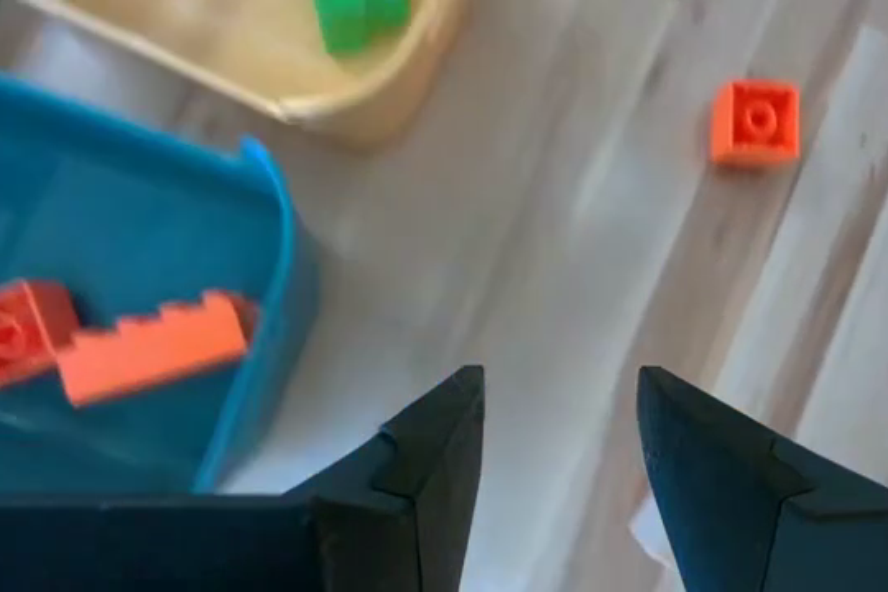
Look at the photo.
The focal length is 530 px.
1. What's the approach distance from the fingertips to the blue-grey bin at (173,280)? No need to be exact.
~0.12 meters
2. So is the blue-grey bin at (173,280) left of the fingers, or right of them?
Left
